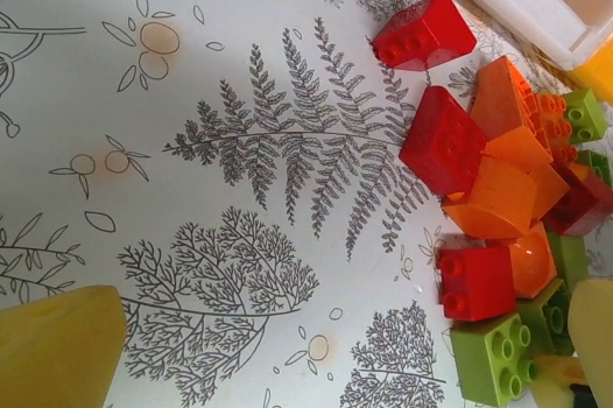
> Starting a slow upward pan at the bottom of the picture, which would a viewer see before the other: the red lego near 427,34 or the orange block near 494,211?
the orange block
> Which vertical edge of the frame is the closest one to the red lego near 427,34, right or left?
right
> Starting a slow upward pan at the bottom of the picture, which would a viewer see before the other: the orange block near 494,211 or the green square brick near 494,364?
the green square brick
